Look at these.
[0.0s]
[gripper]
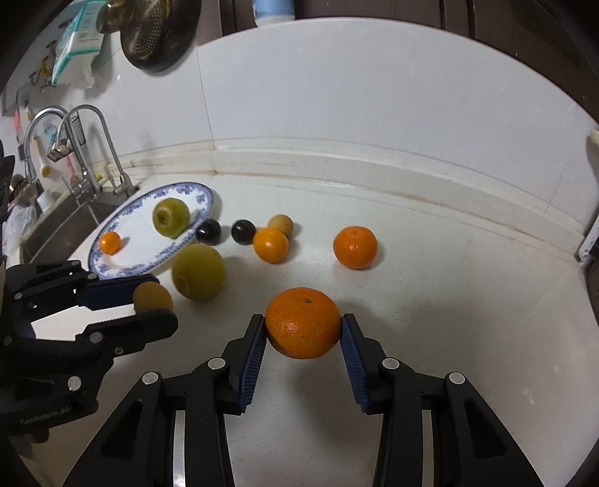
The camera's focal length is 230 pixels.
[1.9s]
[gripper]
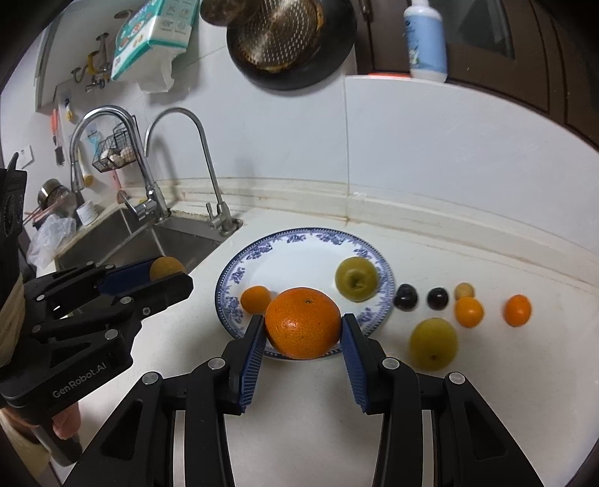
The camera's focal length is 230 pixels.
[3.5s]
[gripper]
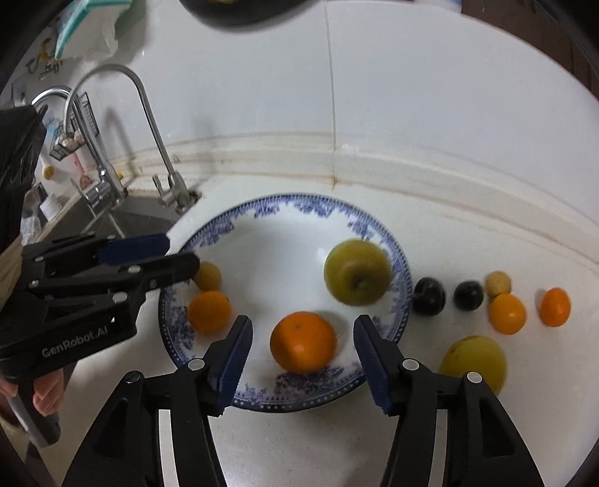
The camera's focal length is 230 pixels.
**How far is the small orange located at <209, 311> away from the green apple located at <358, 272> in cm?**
10.9

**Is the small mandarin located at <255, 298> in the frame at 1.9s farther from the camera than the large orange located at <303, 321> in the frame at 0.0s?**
yes

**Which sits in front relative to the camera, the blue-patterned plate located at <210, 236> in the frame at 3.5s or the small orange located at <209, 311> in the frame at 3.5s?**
small orange

